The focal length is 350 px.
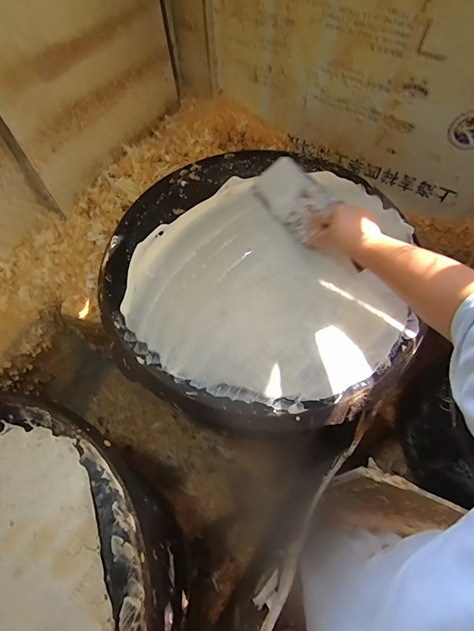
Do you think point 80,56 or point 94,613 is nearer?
point 94,613

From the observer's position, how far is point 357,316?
2.007 ft

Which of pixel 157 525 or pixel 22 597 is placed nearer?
pixel 22 597

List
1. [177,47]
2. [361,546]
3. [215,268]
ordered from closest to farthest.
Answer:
[361,546] → [215,268] → [177,47]

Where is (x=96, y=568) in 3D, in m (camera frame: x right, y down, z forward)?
(-0.182, 0.328, 0.446)

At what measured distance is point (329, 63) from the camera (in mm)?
800

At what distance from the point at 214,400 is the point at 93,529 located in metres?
0.237

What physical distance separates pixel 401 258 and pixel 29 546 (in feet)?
2.009

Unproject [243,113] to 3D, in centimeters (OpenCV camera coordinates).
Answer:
(1.7, -56.0, 95.5)

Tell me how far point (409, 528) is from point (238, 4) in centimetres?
124.2

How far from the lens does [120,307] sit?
0.625 meters

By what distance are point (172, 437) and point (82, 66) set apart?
100.6cm

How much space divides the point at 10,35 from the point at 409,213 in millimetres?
1000

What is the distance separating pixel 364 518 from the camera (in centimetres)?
86.4

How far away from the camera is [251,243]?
2.203 ft

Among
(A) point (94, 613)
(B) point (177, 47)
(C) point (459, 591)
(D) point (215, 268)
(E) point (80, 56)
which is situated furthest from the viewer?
(B) point (177, 47)

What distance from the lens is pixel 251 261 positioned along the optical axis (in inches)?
25.81

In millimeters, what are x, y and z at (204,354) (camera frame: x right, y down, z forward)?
(-56, 66, 580)

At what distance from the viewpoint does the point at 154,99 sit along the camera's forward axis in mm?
946

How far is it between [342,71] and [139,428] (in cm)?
113.6

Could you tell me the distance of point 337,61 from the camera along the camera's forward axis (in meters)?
0.788

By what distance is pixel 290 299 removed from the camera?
2.031ft

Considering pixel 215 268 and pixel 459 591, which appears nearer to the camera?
pixel 459 591
